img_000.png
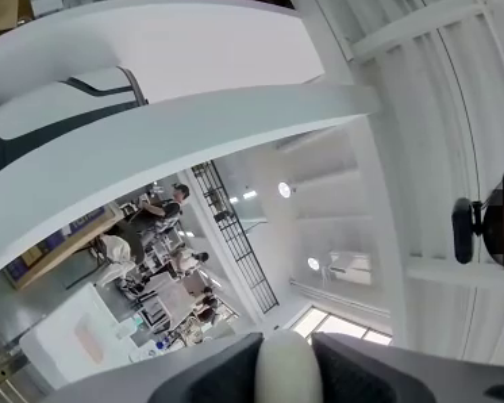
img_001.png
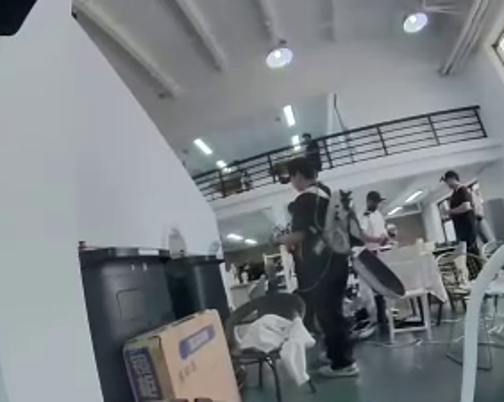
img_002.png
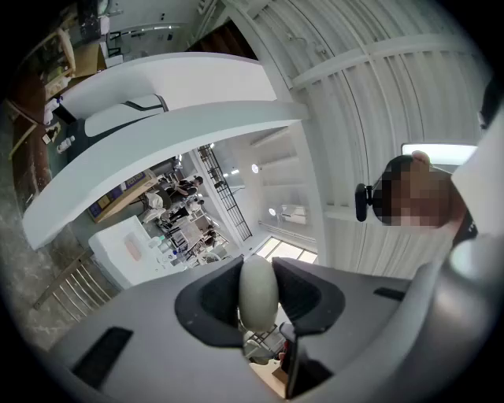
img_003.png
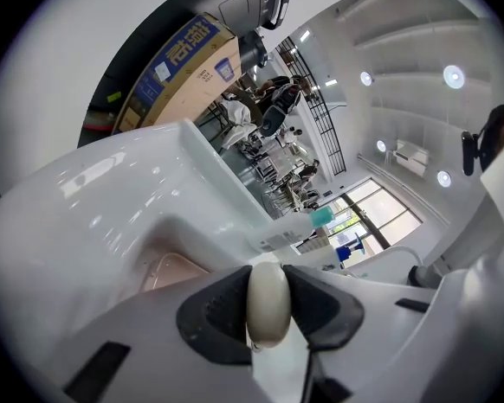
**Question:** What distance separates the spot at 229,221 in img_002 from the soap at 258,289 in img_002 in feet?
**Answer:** about 22.8 feet

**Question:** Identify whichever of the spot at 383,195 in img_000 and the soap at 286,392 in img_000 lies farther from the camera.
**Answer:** the spot at 383,195 in img_000

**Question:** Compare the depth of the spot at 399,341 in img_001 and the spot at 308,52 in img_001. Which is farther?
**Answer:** the spot at 308,52 in img_001

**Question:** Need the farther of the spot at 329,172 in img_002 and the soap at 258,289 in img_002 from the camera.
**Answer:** the spot at 329,172 in img_002

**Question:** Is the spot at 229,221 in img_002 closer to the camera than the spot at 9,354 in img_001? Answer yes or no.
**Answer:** no

